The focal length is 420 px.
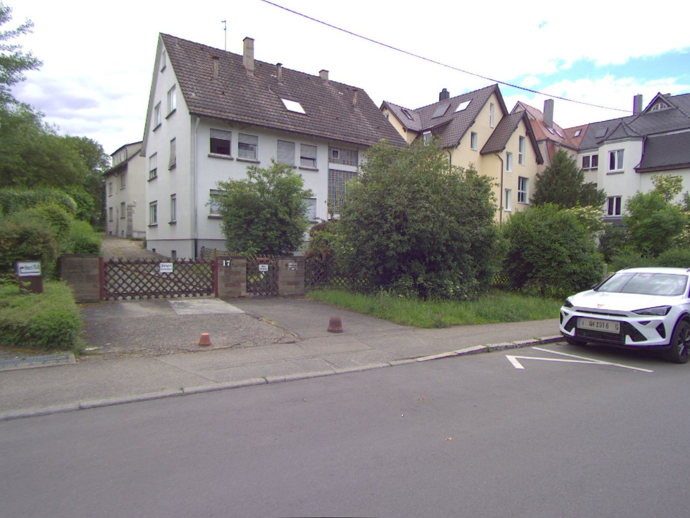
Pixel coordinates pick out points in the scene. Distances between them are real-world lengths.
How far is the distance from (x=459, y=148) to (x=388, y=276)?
5.33 metres

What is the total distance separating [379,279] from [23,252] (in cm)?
685

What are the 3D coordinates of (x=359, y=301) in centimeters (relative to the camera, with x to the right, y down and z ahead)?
(28, 77, 805)

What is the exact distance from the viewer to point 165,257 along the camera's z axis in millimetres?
13238

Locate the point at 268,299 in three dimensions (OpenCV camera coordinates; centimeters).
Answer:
(-138, 69, 755)

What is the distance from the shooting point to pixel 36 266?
19.3ft

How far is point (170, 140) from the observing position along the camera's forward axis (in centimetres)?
2252

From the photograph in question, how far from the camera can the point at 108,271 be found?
9135 mm

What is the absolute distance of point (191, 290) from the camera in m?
7.62

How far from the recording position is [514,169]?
34828 millimetres

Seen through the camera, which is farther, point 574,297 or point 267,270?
point 267,270

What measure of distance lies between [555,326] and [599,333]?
649 mm

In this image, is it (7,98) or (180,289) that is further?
(7,98)

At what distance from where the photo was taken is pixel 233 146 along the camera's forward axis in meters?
20.8

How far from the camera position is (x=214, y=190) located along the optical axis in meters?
20.3

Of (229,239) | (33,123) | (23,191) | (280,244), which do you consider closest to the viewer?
(23,191)

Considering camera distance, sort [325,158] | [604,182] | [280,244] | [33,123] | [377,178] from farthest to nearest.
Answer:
[604,182]
[33,123]
[325,158]
[280,244]
[377,178]

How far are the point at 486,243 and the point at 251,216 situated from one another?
8.80 meters

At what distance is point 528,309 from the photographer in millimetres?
8932

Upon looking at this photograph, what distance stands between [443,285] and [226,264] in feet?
20.2

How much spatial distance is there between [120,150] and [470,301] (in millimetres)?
44626

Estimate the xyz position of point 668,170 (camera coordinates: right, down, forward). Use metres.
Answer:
(24.13, -6.33, 32.65)

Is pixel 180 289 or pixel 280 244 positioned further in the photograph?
pixel 280 244
